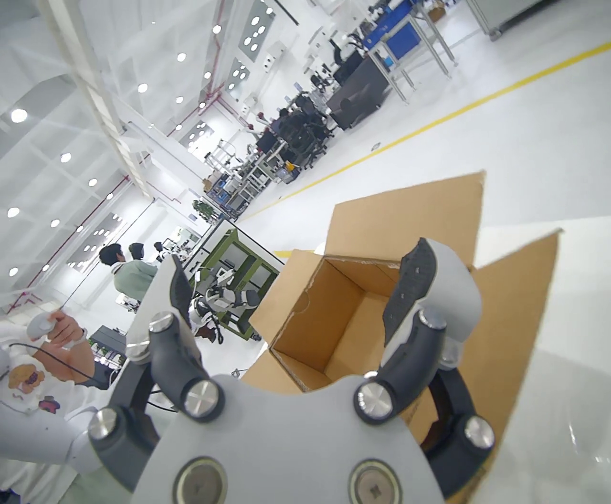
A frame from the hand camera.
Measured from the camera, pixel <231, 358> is 203.4 centimeters away.
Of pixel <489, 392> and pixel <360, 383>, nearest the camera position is pixel <360, 383>.
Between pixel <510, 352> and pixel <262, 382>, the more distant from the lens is pixel <262, 382>.
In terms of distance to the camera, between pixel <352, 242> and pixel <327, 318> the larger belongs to pixel <327, 318>.
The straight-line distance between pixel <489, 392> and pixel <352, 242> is 31.9 centimeters.
